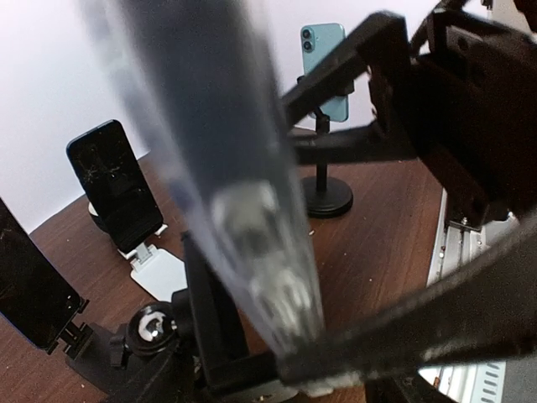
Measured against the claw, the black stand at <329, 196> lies right.
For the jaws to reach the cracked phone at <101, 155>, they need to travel 18.9cm to the left, 3.3cm up and 19.6cm forward.
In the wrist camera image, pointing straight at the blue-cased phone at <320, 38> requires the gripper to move up.
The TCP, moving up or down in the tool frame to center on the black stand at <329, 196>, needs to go 8.7cm down.
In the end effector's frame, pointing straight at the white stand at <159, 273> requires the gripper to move down.
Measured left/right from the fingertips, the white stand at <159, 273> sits 16.6cm to the left.
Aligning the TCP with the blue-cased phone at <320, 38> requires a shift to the right.
